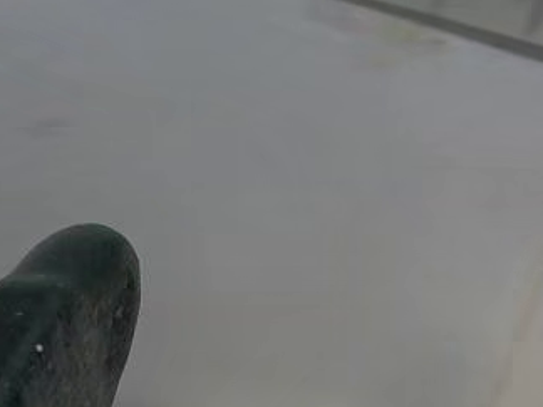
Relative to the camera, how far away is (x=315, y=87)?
55.2 centimetres

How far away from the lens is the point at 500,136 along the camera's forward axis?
57.4 centimetres

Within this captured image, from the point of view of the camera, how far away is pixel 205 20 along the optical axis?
52.8 centimetres

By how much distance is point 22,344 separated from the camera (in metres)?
0.067

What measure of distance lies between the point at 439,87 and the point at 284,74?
5.02 inches

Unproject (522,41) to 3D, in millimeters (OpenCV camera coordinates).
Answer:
(199, -129, 533)

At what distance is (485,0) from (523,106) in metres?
0.098

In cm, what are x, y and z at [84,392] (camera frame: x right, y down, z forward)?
(-2.2, 2.2, 8.0)

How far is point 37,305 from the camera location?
73mm

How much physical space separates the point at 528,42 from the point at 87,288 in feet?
1.719

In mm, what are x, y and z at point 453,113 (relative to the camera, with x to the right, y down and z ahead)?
(152, -75, 563)

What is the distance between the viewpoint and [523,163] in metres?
0.587

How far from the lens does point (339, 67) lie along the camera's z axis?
545mm

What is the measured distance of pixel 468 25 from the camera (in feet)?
1.730

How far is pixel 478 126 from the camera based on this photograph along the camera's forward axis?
22.40 inches

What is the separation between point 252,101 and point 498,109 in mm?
205
